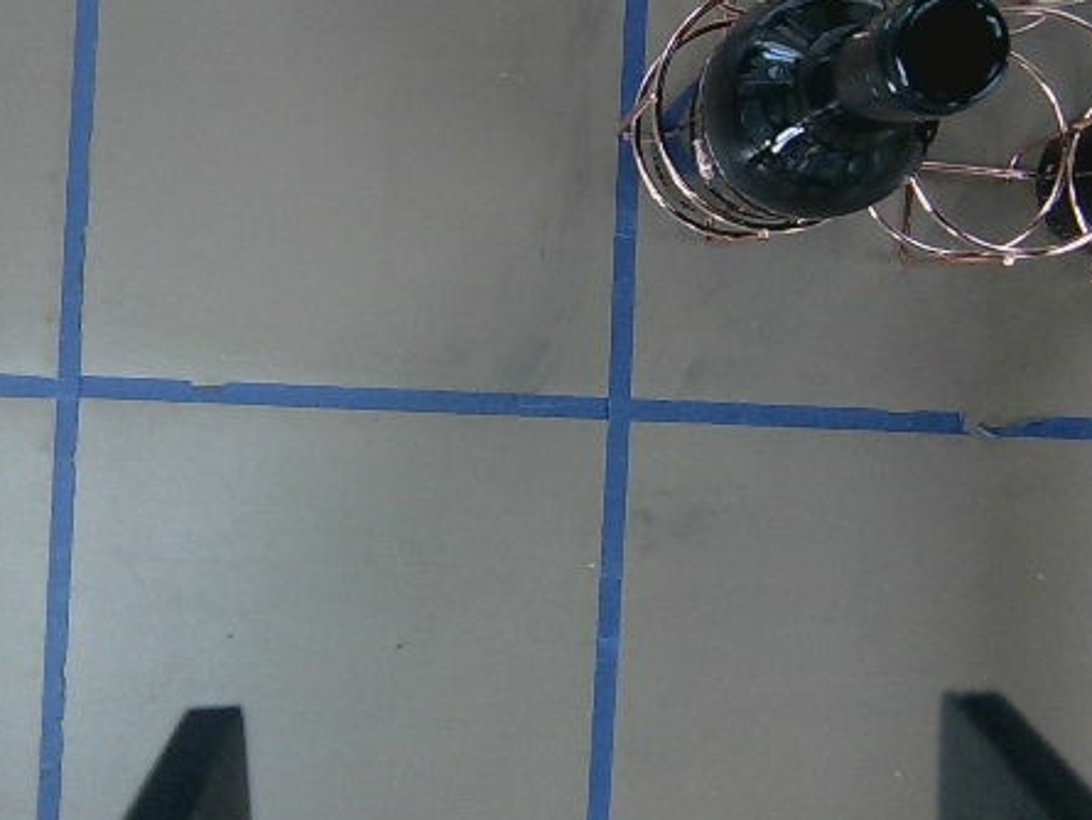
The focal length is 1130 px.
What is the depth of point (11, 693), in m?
0.50
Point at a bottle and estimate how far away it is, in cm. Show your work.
Pixel: (820, 101)
Edges: (753, 10), (917, 165)
Span in the image = √((917 − 753)² + (165 − 10)²) = 226 px
Actual span ≈ 6.7 cm
Depth = focal length × actual span / span in the image = 1130 × 6.7 / 226 = 33.5 cm
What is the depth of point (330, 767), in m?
0.50
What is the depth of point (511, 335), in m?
0.50
